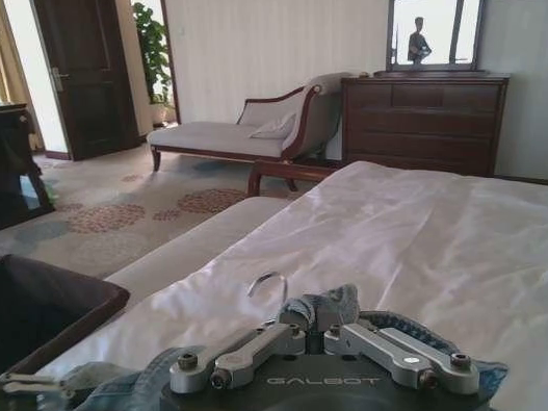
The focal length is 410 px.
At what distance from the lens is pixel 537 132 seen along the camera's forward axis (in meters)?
2.963

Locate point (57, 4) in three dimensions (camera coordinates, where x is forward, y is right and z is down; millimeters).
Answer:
(4000, -2050, -1904)

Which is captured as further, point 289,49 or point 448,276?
point 289,49

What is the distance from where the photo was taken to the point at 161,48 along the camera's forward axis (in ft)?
17.787

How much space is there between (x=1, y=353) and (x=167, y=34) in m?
3.923

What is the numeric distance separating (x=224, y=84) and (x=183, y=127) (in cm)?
60.1

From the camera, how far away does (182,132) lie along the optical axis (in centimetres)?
380.4

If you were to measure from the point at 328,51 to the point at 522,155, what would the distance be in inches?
70.32

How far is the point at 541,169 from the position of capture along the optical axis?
3026 millimetres

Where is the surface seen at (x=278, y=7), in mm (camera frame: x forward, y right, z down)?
(3609, 39, -1719)

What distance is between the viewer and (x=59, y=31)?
4.051 m

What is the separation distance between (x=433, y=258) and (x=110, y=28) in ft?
15.068

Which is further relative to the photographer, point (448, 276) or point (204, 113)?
point (204, 113)

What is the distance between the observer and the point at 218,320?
797 mm

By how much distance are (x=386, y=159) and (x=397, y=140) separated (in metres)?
0.169

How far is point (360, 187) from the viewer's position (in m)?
1.469

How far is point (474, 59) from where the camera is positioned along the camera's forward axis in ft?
9.814

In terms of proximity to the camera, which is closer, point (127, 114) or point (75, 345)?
point (75, 345)

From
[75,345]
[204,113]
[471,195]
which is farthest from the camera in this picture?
[204,113]

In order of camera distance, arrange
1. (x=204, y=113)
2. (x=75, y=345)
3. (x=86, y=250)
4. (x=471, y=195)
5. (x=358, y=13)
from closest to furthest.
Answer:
(x=75, y=345), (x=471, y=195), (x=86, y=250), (x=358, y=13), (x=204, y=113)

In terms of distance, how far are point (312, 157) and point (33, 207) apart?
90.24 inches

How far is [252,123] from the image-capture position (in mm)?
3958

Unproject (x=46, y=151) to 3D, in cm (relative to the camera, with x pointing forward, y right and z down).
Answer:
(455.4, -249.4, -58.9)
